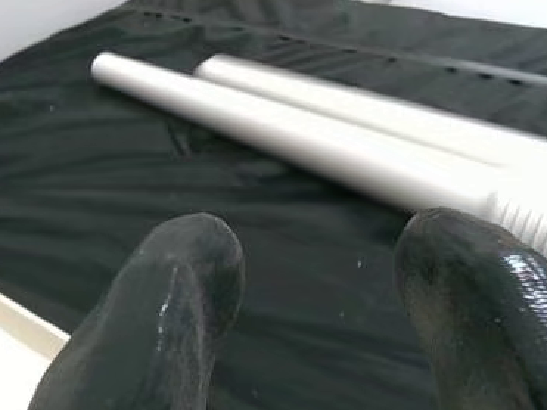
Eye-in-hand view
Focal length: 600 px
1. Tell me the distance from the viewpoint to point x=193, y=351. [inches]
2.8 inches.
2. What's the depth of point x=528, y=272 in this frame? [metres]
0.070 metres.
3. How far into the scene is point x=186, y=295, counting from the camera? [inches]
2.8 inches.
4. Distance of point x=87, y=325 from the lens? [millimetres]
68 millimetres.
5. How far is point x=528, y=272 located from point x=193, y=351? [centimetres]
4.1 centimetres.
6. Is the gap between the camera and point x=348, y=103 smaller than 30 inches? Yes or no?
Yes.
